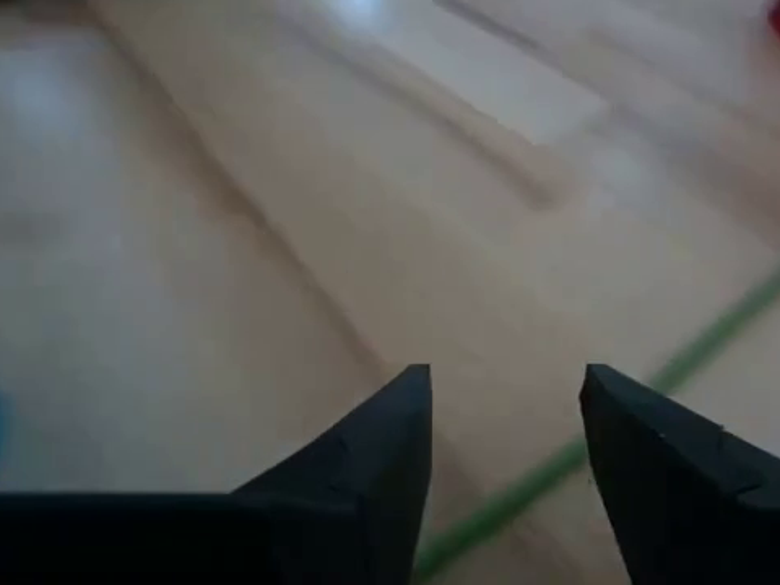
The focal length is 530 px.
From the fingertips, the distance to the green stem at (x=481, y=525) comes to 0.034 meters.
